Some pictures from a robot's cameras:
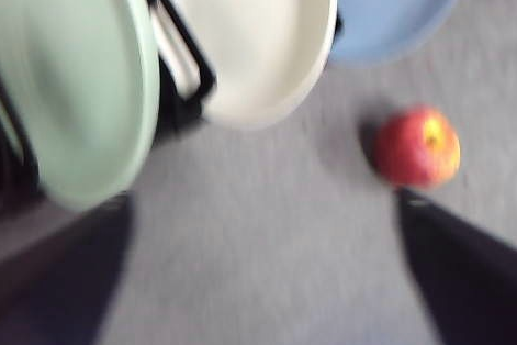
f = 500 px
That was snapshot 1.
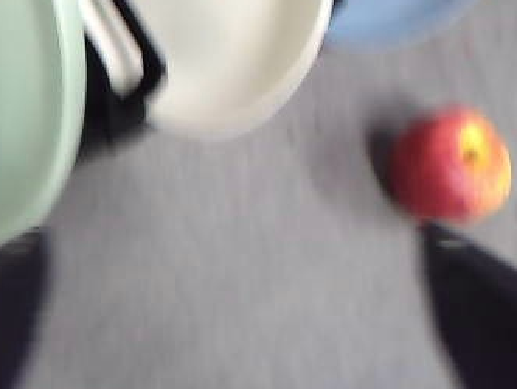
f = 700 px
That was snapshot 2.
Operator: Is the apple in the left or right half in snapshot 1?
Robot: right
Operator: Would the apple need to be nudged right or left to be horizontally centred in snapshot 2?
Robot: left
